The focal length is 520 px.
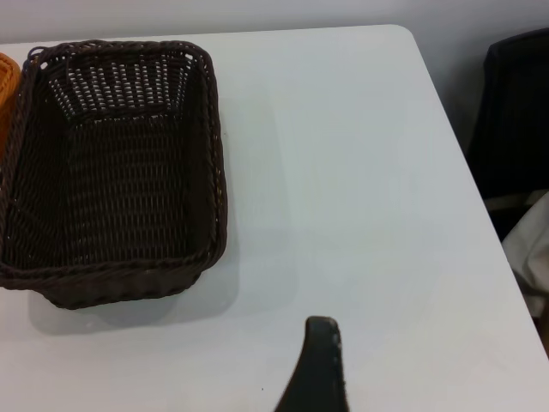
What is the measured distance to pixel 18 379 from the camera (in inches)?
18.25

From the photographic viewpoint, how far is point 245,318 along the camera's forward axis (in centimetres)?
49.8

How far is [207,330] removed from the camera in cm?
49.1

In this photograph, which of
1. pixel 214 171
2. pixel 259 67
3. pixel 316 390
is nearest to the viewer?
pixel 316 390

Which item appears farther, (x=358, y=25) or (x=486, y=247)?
(x=358, y=25)

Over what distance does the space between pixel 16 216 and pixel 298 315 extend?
0.268 meters

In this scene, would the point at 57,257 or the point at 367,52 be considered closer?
the point at 57,257

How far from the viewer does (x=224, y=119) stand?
646 millimetres

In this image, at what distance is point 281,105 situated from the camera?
66.0 centimetres

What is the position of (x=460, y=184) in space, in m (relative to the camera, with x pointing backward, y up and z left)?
(-0.593, 0.030, -0.215)

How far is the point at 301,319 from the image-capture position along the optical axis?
19.60 inches

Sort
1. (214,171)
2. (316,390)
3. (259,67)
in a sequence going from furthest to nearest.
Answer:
(259,67) → (214,171) → (316,390)

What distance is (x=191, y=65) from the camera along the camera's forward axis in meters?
0.587

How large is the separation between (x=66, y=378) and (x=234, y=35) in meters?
0.497

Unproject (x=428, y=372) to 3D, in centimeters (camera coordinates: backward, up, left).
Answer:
(-47.1, -14.6, -14.2)

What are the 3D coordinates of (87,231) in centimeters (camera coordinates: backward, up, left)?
(-54.1, -2.2, 18.8)

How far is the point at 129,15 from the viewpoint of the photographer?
74.8 cm

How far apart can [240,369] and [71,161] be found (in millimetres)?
302

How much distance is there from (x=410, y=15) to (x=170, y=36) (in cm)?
36.1

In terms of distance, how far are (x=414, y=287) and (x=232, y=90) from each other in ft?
1.111

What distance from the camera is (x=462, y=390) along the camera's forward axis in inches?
18.23

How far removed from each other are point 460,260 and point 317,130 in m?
0.224

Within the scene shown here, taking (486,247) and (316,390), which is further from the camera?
(486,247)
